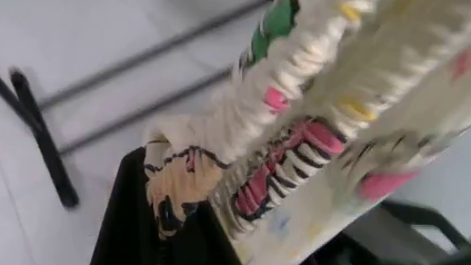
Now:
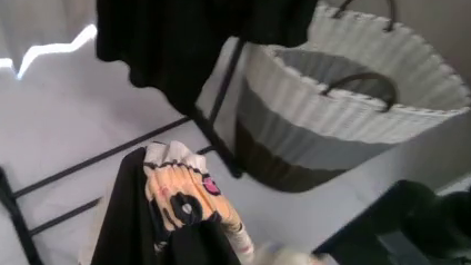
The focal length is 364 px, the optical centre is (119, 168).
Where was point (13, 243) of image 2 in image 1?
[39, 166]
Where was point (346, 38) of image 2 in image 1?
out of view
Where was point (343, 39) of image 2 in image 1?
out of view
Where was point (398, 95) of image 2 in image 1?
out of view
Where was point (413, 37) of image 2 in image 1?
out of view
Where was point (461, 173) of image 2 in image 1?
out of view
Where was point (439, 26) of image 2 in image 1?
out of view
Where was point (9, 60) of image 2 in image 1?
out of view
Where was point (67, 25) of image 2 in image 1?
out of view
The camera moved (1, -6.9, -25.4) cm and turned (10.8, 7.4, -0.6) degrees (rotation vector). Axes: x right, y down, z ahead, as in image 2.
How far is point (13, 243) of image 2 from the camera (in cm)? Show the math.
Match in image 1: (39, 166)
Lens distortion: small
Corrected for the turn = (39, 166) rotated by (-10.8, -7.4, 0.6) degrees = (-14, 236)
Shift in x = -14 - 13 = -27 px
Pixels from centre = -14 - 119 = -133 px
Depth = (focal length × move right - pixels from centre × move ahead) / shift = (364 × 1 - (-133) × (-25.4)) / (-27) = (364 - 3378.2) / (-27) = -3014.2 / (-27) = 111.6 cm
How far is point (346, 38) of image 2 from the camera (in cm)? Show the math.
Match in image 1: out of view, so can't triangulate
Depth ≈ 101.6 cm
